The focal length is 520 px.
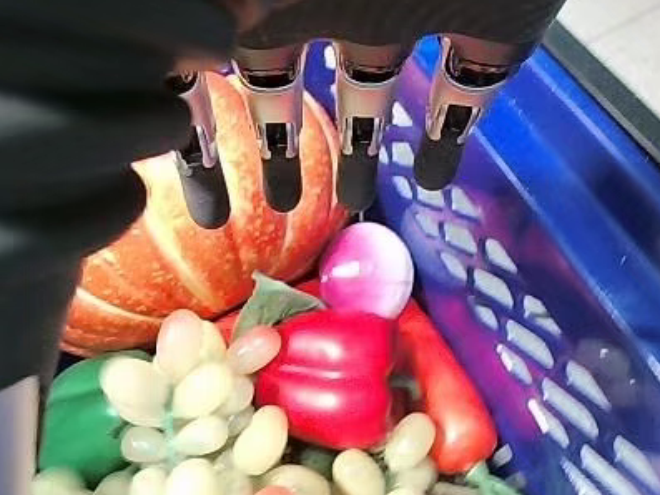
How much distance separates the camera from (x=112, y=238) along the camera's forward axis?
0.063 meters

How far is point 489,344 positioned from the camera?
0.267m

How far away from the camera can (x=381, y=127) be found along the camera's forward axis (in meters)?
0.160

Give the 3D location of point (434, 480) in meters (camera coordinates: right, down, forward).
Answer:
(0.057, 0.127, 0.275)

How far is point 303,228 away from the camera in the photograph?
0.958 ft

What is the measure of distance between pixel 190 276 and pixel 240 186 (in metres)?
0.051

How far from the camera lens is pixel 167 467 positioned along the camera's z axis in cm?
21.7

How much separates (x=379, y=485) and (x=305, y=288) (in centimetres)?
12.3

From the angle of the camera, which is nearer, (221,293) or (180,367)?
(180,367)

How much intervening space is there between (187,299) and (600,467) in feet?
0.666

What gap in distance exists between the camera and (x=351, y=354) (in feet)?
0.825

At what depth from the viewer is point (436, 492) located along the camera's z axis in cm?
27.6

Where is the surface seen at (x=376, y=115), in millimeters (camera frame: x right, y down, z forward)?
(13, -36, 154)

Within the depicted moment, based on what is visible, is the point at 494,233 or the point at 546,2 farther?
the point at 494,233

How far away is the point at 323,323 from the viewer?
0.261 meters

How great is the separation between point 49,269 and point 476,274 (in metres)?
0.225

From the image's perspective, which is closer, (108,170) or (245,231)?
(108,170)

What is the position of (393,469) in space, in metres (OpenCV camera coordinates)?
(0.032, 0.111, 0.252)

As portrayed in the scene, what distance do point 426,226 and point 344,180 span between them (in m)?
0.111

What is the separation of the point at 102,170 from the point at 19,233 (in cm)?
1.1

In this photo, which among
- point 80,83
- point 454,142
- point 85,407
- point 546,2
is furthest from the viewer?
point 85,407

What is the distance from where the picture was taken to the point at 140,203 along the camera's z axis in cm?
6.6

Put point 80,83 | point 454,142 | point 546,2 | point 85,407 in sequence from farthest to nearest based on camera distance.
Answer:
point 85,407 > point 454,142 > point 546,2 > point 80,83
